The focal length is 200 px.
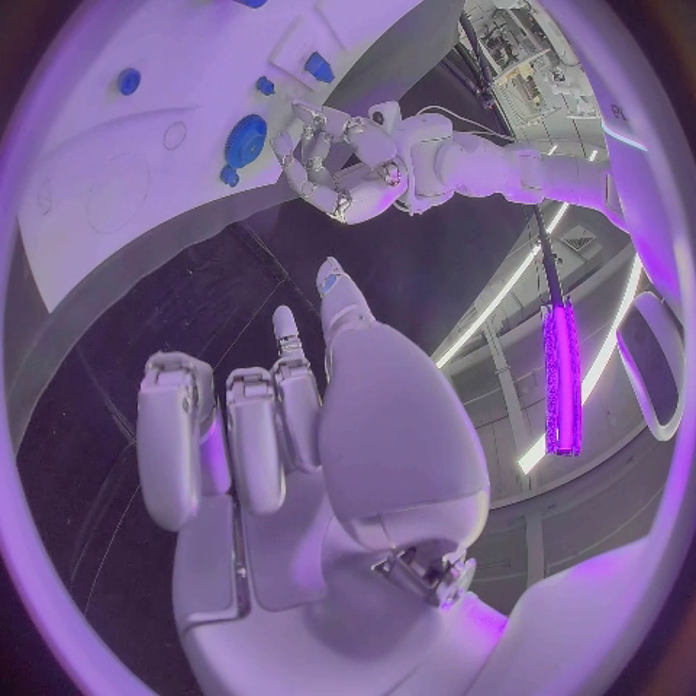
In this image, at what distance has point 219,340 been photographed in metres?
0.668

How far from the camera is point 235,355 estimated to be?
27.71 inches

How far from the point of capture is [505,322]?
2.512 metres

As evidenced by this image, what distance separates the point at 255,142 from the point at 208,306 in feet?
2.095

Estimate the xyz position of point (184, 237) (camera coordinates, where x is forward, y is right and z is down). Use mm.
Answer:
(209, -223, -125)

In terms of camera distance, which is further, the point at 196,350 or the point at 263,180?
the point at 196,350

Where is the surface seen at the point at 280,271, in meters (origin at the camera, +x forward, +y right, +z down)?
(0.945, -0.311, -0.307)

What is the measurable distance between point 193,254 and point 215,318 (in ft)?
0.775

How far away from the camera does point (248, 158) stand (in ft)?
0.614

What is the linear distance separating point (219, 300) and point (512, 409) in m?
2.617

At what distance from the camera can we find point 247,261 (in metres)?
0.824

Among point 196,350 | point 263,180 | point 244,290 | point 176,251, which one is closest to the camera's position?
point 176,251

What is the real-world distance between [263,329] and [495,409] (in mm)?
2744

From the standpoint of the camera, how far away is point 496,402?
204.5cm

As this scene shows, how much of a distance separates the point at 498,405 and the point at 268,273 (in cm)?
279.4

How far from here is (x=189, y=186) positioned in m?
0.156

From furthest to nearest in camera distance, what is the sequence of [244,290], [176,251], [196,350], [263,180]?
1. [244,290]
2. [196,350]
3. [263,180]
4. [176,251]

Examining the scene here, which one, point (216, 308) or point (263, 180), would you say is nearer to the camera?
point (263, 180)

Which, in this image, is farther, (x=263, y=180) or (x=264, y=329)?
(x=264, y=329)

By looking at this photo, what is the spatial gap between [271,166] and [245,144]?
13.0 cm

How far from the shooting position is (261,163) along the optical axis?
24.7 cm

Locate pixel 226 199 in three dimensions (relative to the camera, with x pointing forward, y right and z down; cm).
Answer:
(24.2, -17.9, -18.4)

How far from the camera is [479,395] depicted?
2.267m
